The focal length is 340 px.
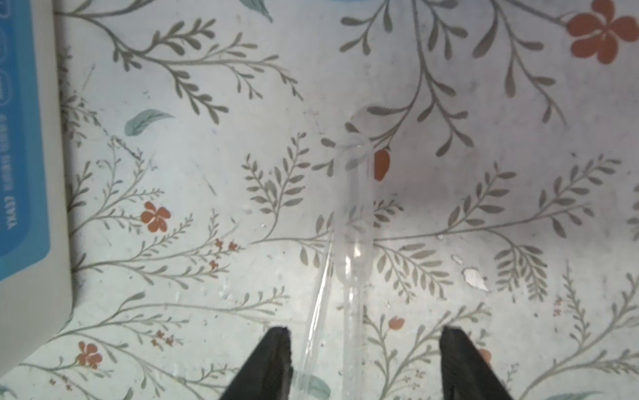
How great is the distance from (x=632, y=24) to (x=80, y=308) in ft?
0.83

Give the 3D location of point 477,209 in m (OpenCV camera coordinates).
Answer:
(0.056, 0.003, 0.116)

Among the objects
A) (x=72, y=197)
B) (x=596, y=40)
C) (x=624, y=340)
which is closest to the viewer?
(x=596, y=40)

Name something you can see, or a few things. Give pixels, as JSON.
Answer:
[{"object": "clear dropper", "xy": [354, 226]}]

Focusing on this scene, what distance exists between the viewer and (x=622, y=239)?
0.10 metres

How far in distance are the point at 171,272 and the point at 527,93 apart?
6.34 inches

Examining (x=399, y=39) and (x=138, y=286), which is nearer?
(x=399, y=39)

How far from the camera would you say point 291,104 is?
12.7cm

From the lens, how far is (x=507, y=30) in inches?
3.76

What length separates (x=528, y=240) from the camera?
0.371ft

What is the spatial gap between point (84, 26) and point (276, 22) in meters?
0.09

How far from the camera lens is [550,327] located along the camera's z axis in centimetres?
12.0

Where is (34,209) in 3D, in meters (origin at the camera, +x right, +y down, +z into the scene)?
(-0.113, 0.002, 0.156)

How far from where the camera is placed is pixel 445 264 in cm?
12.6

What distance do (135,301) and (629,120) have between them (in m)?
0.21

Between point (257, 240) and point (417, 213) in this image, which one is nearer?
point (417, 213)

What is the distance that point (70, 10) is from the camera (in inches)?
5.74

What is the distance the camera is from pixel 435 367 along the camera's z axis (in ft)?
0.46
